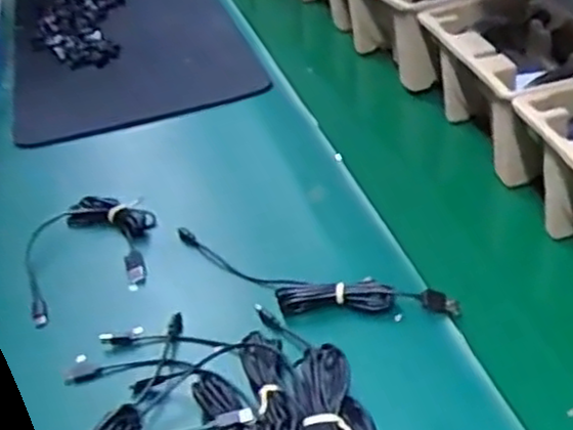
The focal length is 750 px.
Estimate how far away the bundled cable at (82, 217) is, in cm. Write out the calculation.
Edge pixels: (24, 261), (144, 261)
True span ≈ 10.6 cm
Apparent span = 144 - 24 = 120 px
Distance = focal length × true span / apparent span = 750 × 10.6 / 120 = 66.2 cm
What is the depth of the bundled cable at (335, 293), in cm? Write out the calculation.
Edge pixels: (184, 242), (459, 311)
True span ≈ 22.9 cm
Apparent span = √((459 - 184)² + (311 - 242)²) = 284 px
Distance = focal length × true span / apparent span = 750 × 22.9 / 284 = 60.5 cm
